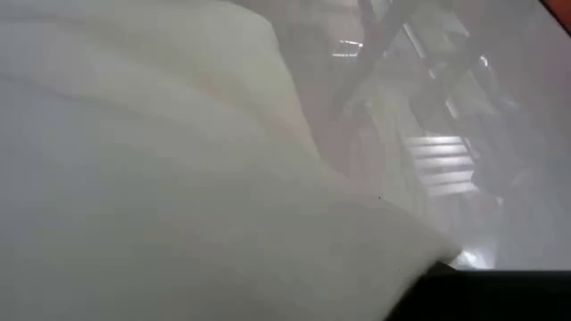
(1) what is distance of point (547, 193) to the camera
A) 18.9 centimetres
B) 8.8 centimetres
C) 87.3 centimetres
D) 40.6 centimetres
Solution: A) 18.9 centimetres
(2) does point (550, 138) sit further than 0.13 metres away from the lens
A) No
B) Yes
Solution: B) Yes
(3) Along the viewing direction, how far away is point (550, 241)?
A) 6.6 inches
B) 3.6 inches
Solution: A) 6.6 inches
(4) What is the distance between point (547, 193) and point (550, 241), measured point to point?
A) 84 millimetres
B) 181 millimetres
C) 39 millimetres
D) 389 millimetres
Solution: C) 39 millimetres
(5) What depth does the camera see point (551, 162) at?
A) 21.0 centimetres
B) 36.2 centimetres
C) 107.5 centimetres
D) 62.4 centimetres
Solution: A) 21.0 centimetres
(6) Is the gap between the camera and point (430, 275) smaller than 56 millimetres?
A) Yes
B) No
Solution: A) Yes
